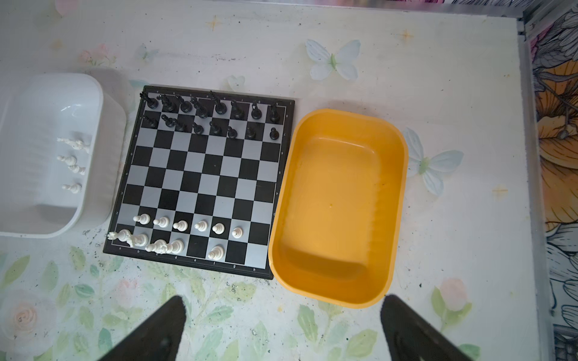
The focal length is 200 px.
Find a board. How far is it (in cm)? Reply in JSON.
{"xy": [193, 177], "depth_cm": 34.4}
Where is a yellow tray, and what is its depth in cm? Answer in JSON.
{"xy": [338, 217], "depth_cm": 33.4}
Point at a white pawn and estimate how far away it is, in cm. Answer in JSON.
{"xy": [143, 218], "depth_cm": 32.9}
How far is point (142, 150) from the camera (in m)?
0.356
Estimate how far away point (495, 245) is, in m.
0.321
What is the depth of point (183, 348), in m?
0.317
